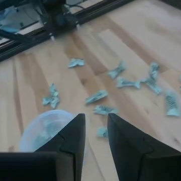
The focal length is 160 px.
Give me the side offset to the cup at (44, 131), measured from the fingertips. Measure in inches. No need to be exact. left by 3 inches
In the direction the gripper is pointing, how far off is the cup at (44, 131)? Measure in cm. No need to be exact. ~17 centimetres
